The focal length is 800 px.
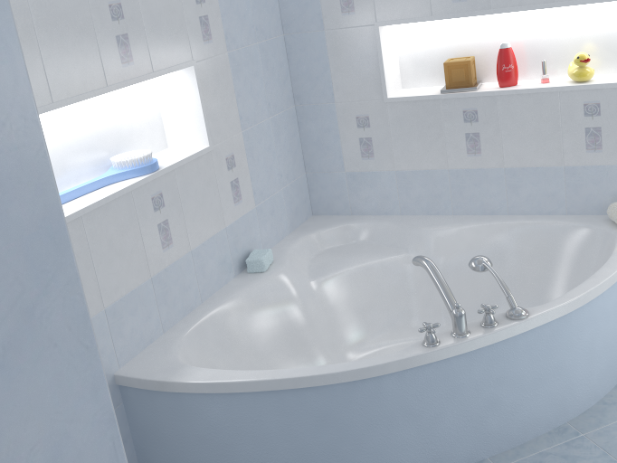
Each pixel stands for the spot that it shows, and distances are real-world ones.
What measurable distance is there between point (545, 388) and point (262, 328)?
1105mm

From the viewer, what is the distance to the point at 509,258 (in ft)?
11.3

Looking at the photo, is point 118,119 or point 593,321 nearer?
point 593,321

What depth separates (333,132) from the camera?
375 centimetres

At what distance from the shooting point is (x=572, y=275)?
331 cm

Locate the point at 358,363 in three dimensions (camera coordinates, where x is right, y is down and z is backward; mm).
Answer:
(155, 404, -2475)

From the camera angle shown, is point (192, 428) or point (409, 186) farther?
point (409, 186)

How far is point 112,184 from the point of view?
2.77m

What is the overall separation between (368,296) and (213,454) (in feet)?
3.66

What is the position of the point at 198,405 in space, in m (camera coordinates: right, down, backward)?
(-0.35, 0.55, -2.57)

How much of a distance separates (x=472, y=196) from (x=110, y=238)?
1665mm

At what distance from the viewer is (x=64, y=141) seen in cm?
272

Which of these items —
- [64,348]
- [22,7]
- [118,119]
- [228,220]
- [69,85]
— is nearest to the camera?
[64,348]

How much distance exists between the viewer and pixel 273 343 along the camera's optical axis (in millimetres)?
3199

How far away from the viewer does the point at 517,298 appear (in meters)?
3.43

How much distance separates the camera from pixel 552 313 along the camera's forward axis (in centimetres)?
261

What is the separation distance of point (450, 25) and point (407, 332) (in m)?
1.37

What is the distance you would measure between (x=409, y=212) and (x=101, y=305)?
5.32ft

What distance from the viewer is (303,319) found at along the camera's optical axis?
328 centimetres

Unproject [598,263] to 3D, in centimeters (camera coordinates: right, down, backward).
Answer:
(117, 13, -321)

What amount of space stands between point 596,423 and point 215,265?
152 cm

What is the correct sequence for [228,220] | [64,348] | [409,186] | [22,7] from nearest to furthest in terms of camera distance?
1. [64,348]
2. [22,7]
3. [228,220]
4. [409,186]

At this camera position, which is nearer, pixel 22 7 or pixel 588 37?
pixel 22 7
